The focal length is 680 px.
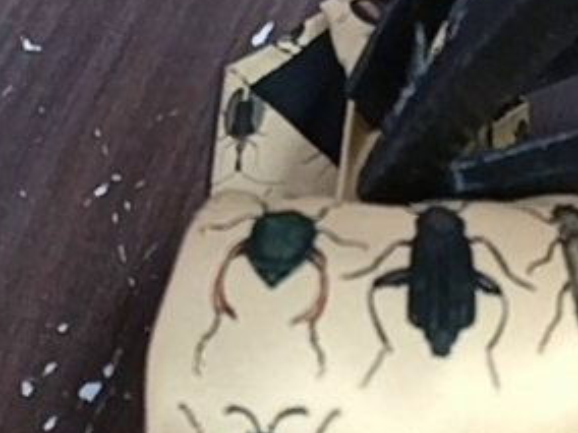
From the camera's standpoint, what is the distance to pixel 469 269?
81 millimetres

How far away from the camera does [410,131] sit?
10.0cm

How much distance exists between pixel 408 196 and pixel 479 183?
0.012 meters

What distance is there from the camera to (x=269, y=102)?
6.67 inches

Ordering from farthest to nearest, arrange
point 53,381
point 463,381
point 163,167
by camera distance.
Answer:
point 163,167, point 53,381, point 463,381

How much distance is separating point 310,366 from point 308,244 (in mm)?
16

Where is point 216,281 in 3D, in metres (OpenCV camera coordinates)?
(-0.009, 0.008, 0.083)

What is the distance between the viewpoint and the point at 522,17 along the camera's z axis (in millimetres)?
80

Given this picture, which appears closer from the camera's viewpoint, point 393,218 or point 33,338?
point 393,218

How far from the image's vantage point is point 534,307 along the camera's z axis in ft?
0.255

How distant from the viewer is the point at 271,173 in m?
0.160

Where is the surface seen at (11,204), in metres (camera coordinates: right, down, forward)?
(-0.072, -0.003, 0.167)

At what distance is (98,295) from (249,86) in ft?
0.213

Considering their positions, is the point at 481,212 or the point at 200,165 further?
the point at 200,165

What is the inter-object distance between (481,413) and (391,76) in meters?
0.077

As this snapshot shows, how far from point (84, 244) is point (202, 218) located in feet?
0.258

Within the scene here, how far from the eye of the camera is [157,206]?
165 mm

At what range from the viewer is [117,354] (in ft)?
0.494

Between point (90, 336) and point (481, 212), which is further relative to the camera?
point (90, 336)

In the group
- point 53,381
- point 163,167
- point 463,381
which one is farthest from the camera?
point 163,167

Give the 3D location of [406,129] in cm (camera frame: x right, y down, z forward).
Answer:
(1.7, -1.3, 10.0)

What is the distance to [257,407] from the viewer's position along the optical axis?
77 millimetres
